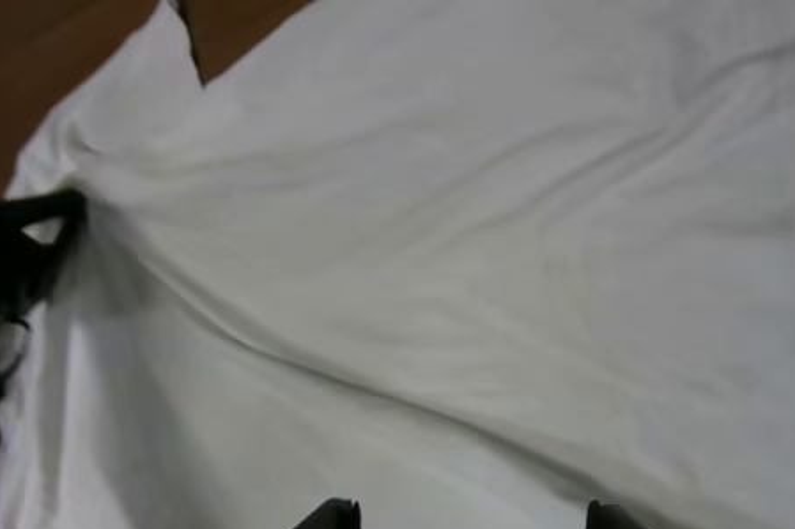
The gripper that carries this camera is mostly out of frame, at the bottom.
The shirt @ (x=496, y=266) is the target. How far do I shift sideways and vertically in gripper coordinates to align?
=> Aligning the claw with the shirt @ (x=496, y=266) in the gripper's own frame takes 0.5 in to the right and 1.4 in down.
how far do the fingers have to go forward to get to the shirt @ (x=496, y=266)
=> Counting only the direction the gripper points, the shirt @ (x=496, y=266) is ahead of the jaw tips by 9.0 in.
